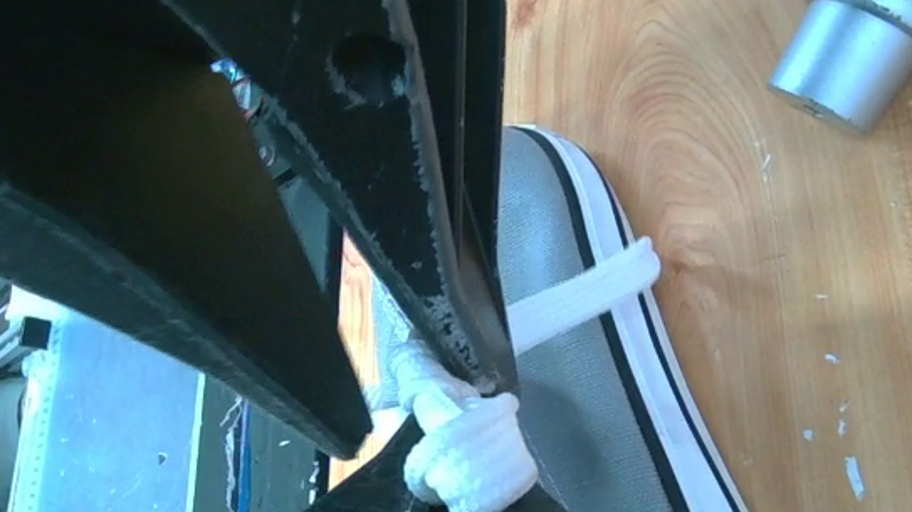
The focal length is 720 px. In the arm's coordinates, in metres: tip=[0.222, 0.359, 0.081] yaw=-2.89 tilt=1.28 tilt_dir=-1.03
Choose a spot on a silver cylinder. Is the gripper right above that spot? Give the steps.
Silver cylinder: pixel (889, 12)
Where the gripper would land: (456, 413)
Gap right in the picture ≈ 0.083 m
Gap up in the picture ≈ 0.075 m
Picture right, in the arm's axes = (cos(yaw), sin(yaw)) = (cos(-2.89), sin(-2.89)) = (-0.969, -0.249)
Picture up, in the arm's axes = (-sin(yaw), cos(yaw)) = (0.249, -0.969)
Move = gap right · picture right + gap up · picture up = 0.083 · (-0.969, -0.249) + 0.075 · (0.249, -0.969) = (-0.062, -0.093) m
Goal = tip + move = (0.222, 0.359) + (-0.062, -0.093) = (0.160, 0.266) m
Length of the move = √((-0.062)² + (-0.093)²) = 0.112 m
Lined up (within 0.02 m)? 0.112 ≥ 0.02, so no
